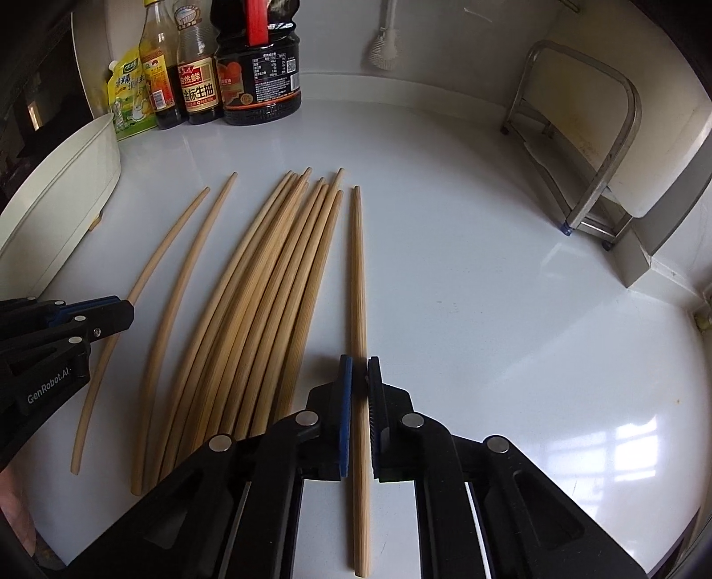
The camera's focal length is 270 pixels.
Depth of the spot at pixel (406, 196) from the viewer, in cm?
19.7 centimetres
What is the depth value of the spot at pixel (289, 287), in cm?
14.5 centimetres
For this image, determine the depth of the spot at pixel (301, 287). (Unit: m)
0.145 metres
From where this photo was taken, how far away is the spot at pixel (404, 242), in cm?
17.2 centimetres
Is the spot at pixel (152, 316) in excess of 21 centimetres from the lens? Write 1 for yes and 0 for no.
0
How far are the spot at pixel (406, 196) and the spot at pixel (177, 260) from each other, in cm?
17.3 centimetres
